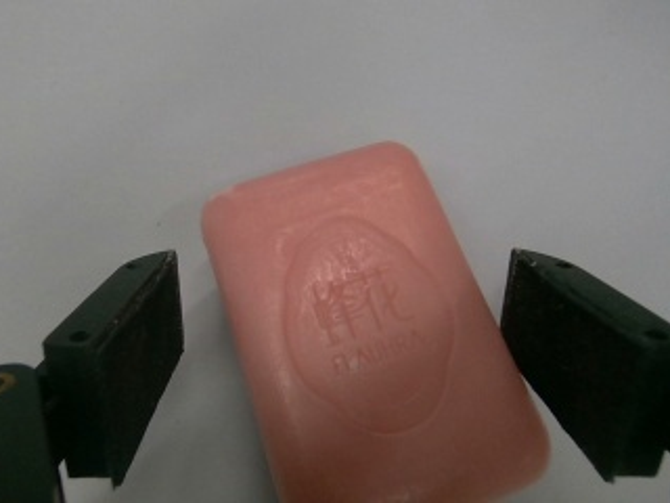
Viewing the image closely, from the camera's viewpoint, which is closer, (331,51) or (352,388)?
(352,388)

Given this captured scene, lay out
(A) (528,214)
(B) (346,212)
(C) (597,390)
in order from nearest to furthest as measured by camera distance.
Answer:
(C) (597,390) → (B) (346,212) → (A) (528,214)

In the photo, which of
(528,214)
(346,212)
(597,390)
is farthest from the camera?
(528,214)

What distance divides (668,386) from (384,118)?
97 millimetres

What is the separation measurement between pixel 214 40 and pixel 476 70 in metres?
0.083

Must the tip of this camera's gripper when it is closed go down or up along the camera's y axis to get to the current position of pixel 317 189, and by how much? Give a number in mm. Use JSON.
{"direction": "up", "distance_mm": 21}

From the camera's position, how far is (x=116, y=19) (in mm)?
143

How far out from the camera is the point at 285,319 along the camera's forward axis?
0.290ft

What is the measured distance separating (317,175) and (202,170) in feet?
0.149

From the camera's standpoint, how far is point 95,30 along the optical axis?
0.141 meters

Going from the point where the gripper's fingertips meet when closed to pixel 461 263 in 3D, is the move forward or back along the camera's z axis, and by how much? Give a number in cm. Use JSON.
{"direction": "back", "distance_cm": 1.7}

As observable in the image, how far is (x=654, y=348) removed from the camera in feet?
0.216

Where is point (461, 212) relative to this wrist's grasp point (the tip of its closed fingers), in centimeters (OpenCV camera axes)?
(3.5, -1.8, 1.6)

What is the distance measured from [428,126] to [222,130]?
0.200 ft

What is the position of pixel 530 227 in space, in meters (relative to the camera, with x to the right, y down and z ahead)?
(0.053, -0.007, 0.130)

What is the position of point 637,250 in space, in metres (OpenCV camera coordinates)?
(0.081, 0.000, 0.130)

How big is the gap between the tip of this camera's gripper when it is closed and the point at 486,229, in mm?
46

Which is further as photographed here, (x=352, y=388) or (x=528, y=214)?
(x=528, y=214)

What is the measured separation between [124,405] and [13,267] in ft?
0.240

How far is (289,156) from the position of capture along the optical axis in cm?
13.1

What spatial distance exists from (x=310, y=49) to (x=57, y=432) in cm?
12.6

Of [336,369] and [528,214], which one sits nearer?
[336,369]

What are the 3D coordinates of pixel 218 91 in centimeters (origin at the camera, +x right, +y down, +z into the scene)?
(-3.6, -4.9, 13.7)

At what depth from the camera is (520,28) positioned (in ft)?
0.498

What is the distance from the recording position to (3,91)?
0.131 meters

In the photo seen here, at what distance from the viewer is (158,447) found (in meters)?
0.104

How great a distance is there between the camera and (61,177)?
12.4 centimetres
